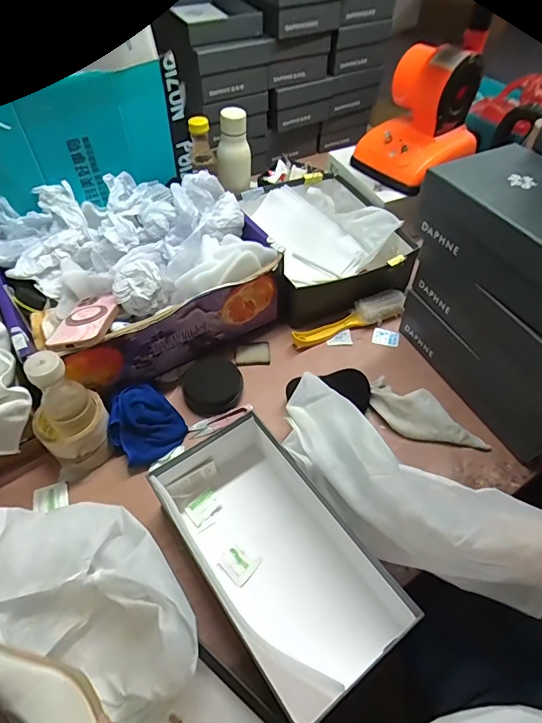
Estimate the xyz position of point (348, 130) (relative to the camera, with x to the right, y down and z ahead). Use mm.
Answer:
(201, -601, 1136)

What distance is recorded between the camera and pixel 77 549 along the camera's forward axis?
0.463 m

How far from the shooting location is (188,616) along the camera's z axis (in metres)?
0.435

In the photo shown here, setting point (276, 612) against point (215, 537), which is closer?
point (276, 612)

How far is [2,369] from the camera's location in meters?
0.543

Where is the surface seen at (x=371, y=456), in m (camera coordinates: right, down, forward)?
(0.119, 0.112, 0.514)

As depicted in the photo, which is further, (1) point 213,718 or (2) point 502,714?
(1) point 213,718

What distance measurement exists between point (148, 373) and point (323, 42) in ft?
2.632

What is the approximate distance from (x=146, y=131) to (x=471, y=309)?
1.882 ft

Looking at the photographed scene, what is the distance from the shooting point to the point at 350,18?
91.0cm

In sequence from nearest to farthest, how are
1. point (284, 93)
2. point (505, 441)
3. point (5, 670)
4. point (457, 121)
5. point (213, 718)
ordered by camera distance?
1. point (5, 670)
2. point (213, 718)
3. point (505, 441)
4. point (457, 121)
5. point (284, 93)

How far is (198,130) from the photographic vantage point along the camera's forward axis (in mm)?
878

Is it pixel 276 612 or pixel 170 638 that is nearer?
pixel 170 638

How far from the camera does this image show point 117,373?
648mm

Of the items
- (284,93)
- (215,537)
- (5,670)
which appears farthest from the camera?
(284,93)

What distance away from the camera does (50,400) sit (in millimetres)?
536

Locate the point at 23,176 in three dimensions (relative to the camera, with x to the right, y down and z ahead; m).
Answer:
(-0.376, -0.281, 0.662)

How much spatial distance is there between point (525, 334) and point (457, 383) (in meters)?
0.164

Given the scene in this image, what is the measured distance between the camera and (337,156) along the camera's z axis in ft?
3.008

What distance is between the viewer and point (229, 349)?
73.5 centimetres

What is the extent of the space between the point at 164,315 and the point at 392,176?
540mm

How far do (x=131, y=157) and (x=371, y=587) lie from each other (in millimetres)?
721

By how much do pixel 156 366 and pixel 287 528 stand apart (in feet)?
1.025
